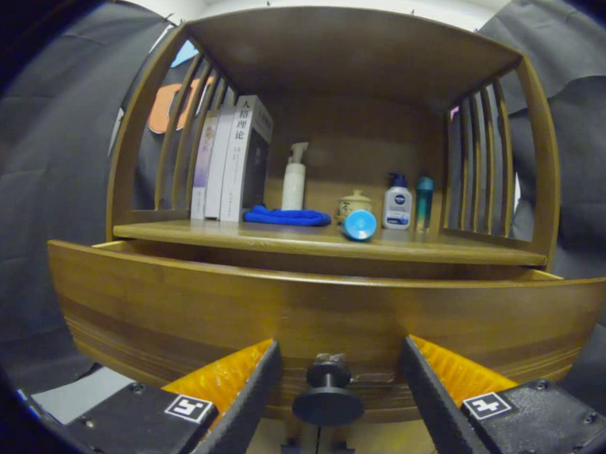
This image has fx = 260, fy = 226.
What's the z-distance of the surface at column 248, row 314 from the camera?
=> 136mm
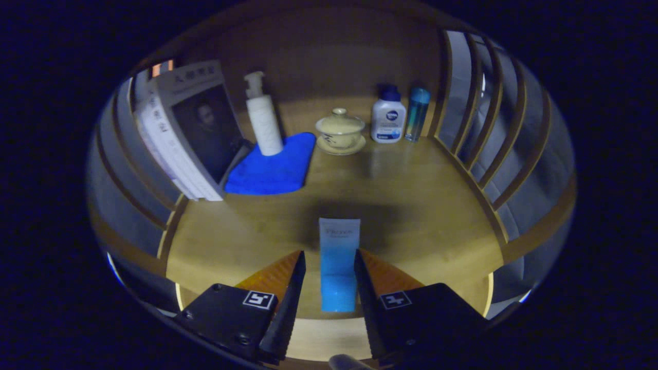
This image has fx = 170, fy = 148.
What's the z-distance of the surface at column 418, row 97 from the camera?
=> 220mm
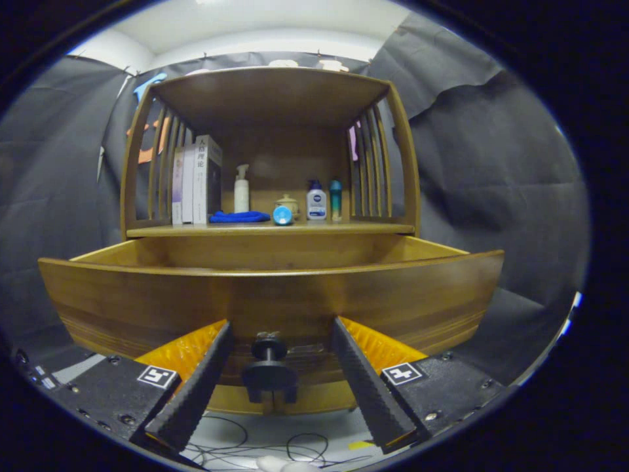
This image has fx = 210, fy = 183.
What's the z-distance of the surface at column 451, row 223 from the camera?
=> 749mm
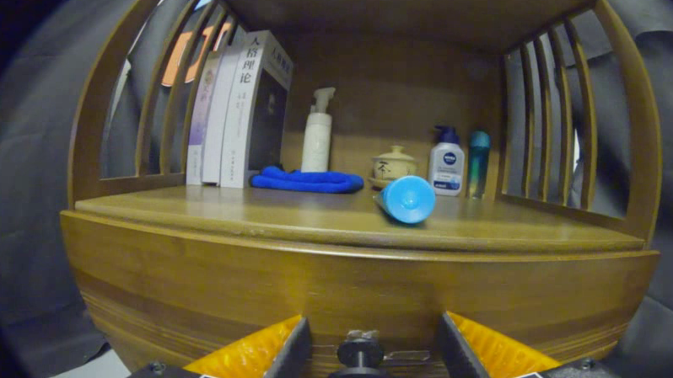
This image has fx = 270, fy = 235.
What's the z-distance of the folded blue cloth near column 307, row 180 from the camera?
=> 355mm
